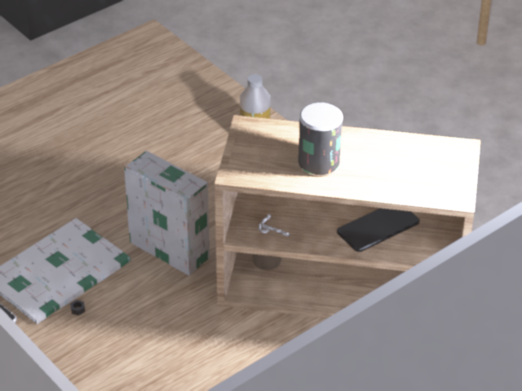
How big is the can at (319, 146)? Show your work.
Real size ≈ 12.6 cm
Endpoints: (318, 175), (321, 103)
Size in the image = √((321 − 318)² + (175 − 103)²) = 72 px
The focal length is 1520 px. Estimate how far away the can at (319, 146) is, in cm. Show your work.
Depth = focal length × real size ÷ size in the image = 1520 × 12.6 ÷ 72 = 266.0 cm
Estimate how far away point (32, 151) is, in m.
3.17
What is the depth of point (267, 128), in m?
2.75
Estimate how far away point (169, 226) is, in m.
2.85
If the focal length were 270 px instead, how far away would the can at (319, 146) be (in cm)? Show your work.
Depth = focal length × real size ÷ size in the image = 270 × 12.6 ÷ 72 = 47.2 cm
